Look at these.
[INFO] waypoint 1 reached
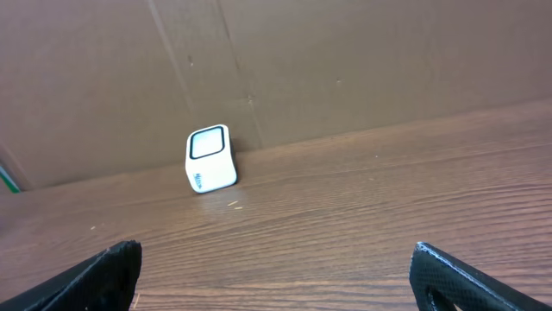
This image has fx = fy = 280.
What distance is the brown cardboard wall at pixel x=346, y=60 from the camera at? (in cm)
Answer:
Seen from the camera, the brown cardboard wall at pixel x=346, y=60 lies at a depth of 55.7 cm.
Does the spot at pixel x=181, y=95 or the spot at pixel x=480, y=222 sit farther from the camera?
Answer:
Depth comparison of the spot at pixel x=181, y=95 and the spot at pixel x=480, y=222: the farther is the spot at pixel x=181, y=95.
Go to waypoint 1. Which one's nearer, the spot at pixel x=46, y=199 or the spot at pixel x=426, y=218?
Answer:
Comparing the spot at pixel x=46, y=199 and the spot at pixel x=426, y=218, the smaller distance from the camera belongs to the spot at pixel x=426, y=218.
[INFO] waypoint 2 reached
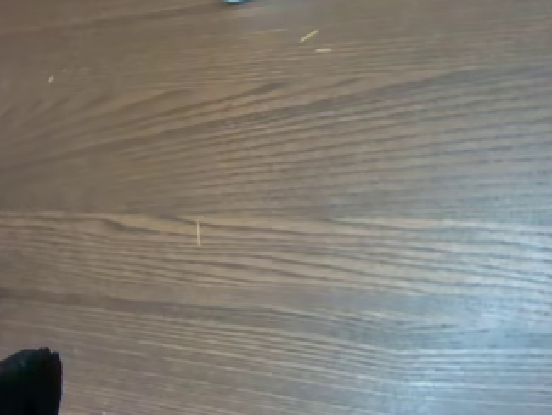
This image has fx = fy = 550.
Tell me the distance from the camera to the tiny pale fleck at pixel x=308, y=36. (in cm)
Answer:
Looking through the camera, the tiny pale fleck at pixel x=308, y=36 is about 48.3 cm away.
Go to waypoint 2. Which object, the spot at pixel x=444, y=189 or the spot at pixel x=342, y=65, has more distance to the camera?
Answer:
From the camera's viewpoint, the farther of the spot at pixel x=444, y=189 and the spot at pixel x=342, y=65 is the spot at pixel x=342, y=65.
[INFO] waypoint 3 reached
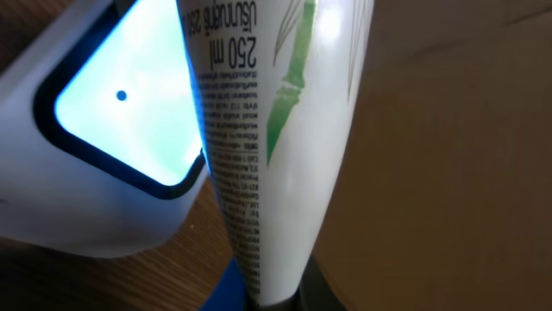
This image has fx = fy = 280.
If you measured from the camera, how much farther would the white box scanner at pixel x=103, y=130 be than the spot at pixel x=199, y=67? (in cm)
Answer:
The depth gap between the spot at pixel x=199, y=67 and the farther white box scanner at pixel x=103, y=130 is 4.5 cm.
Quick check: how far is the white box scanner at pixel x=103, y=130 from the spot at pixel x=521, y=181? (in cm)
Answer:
The straight-line distance between the white box scanner at pixel x=103, y=130 and the spot at pixel x=521, y=181 is 32.3 cm.
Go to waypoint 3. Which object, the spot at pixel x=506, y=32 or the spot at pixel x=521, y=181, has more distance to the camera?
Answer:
Depth comparison of the spot at pixel x=506, y=32 and the spot at pixel x=521, y=181: the farther is the spot at pixel x=521, y=181.
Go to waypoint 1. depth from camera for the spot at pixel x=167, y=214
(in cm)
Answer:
The spot at pixel x=167, y=214 lies at roughly 51.0 cm from the camera.
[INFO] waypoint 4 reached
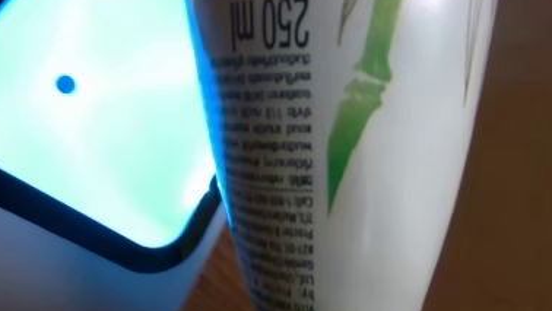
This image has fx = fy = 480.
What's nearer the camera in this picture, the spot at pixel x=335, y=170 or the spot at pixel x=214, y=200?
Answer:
Between the spot at pixel x=214, y=200 and the spot at pixel x=335, y=170, the nearer to the camera turns out to be the spot at pixel x=335, y=170.
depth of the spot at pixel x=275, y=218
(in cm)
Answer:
The depth at the spot at pixel x=275, y=218 is 6.3 cm.
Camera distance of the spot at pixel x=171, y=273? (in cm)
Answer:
The spot at pixel x=171, y=273 sits 12.6 cm from the camera.
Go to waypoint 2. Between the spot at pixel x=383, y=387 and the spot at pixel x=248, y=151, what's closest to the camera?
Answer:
Between the spot at pixel x=383, y=387 and the spot at pixel x=248, y=151, the one that comes first in depth is the spot at pixel x=383, y=387.
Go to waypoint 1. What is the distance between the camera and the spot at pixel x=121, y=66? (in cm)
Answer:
Looking through the camera, the spot at pixel x=121, y=66 is about 63.9 cm away.
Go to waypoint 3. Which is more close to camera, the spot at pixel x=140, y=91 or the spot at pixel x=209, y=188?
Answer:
Of the spot at pixel x=140, y=91 and the spot at pixel x=209, y=188, the lower depth value goes to the spot at pixel x=140, y=91.
